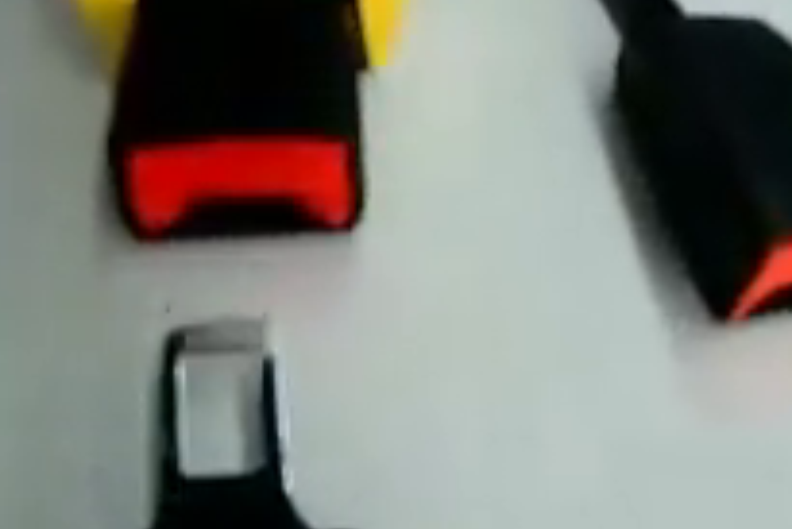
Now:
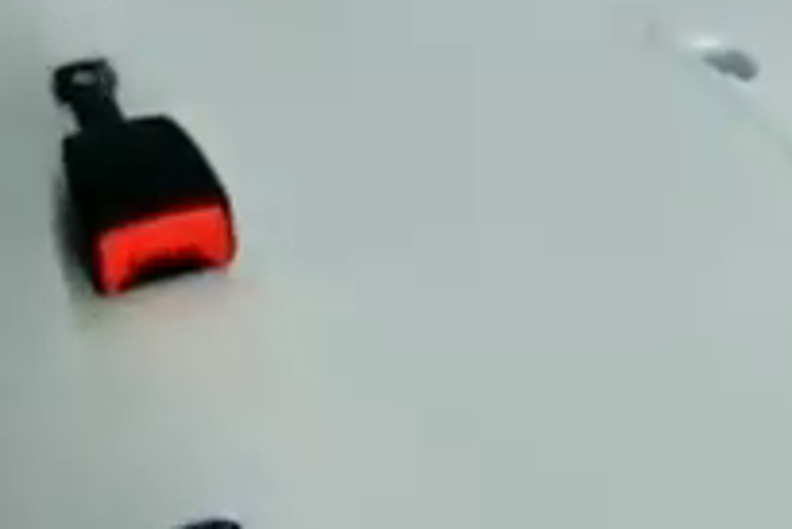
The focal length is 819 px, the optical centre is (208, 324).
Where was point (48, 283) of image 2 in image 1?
[620, 268]
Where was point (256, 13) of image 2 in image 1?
out of view
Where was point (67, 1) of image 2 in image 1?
out of view
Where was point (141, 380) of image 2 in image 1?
[773, 484]
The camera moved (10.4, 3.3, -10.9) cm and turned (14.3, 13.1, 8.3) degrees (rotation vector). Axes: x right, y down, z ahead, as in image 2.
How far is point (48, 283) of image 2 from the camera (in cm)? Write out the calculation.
In image 1: (620, 268)
Lens distortion: too large to triangulate
Depth ≈ 27.9 cm
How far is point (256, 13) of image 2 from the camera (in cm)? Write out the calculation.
In image 1: out of view, so can't triangulate
Depth ≈ 41.1 cm
